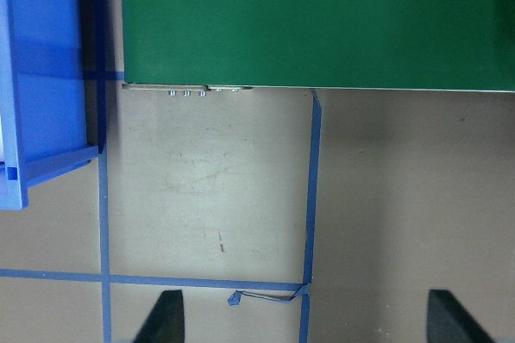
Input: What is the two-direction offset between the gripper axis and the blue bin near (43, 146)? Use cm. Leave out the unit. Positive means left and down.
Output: [22.7, -4.2]
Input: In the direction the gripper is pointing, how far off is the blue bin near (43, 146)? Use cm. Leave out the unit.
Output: 20.6
